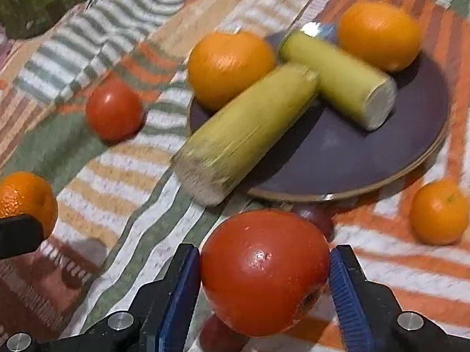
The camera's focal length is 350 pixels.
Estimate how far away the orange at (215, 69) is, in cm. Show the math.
Physical size ≈ 6.0 cm
Edge pixels: (192, 87), (259, 37)
Apparent size = √((259 − 192)² + (87 − 37)²) = 84 px
Distance from the camera = focal length × physical size ÷ apparent size = 350 × 6.0 ÷ 84 = 25.0 cm
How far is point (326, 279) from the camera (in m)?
0.11
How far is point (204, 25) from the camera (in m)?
0.37
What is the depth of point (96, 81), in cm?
33.3
